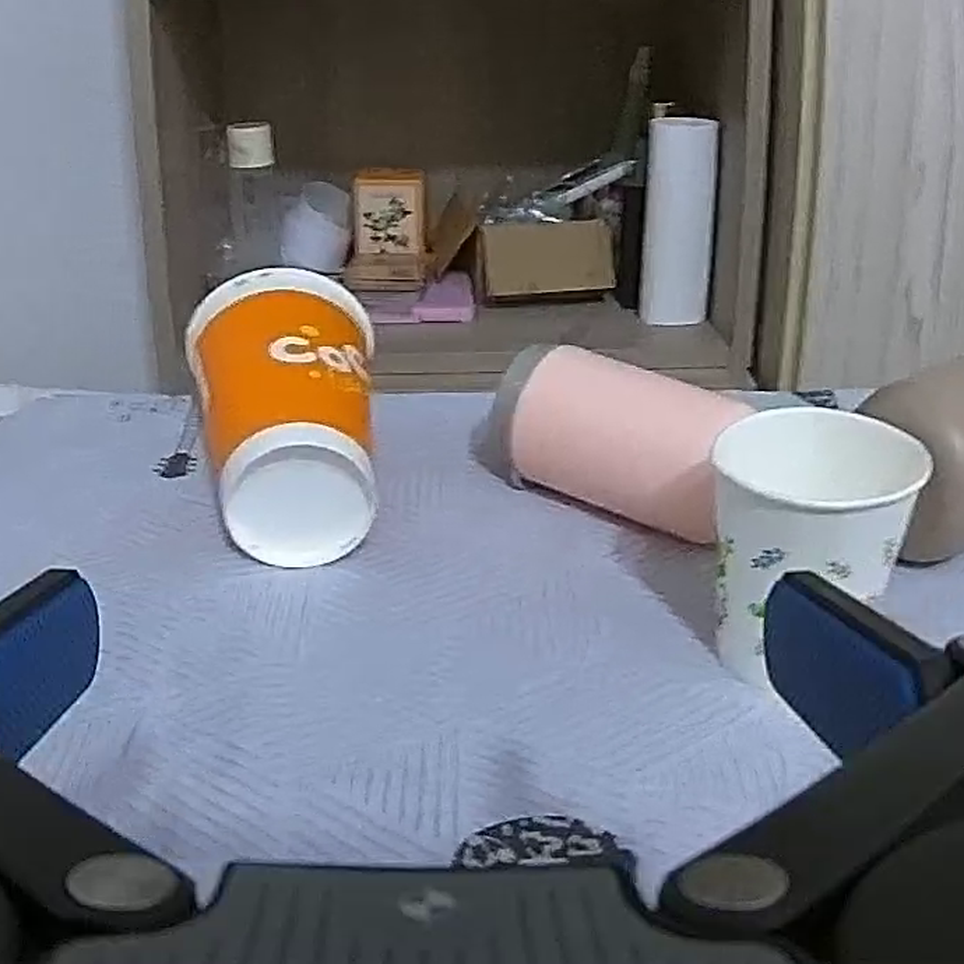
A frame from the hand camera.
Question: The pink cup at 597,429 doesn't move. Which way, right or left, does the orange paper cup at 278,348 need to travel in the image to reach it?
Answer: Right

Question: Which way, left or right, should the pink cup at 597,429 be dragged across the image to reach the white floral paper cup at 837,467?
Answer: Right

Question: Moving the orange paper cup at 278,348 toward the white patterned cloth at 512,650: is that a move to the left or to the right in this view?
Answer: Right

Question: Would you say the orange paper cup at 278,348 is wider than 28 millimeters?
Answer: Yes

